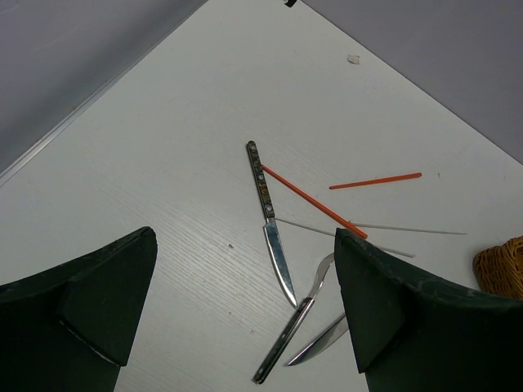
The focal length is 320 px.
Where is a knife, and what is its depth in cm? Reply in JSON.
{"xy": [271, 233], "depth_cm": 42.6}
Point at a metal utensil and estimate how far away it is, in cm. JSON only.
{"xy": [298, 316], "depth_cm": 40.0}
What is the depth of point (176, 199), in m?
0.404
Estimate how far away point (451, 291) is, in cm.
7.5
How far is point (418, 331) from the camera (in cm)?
7.1
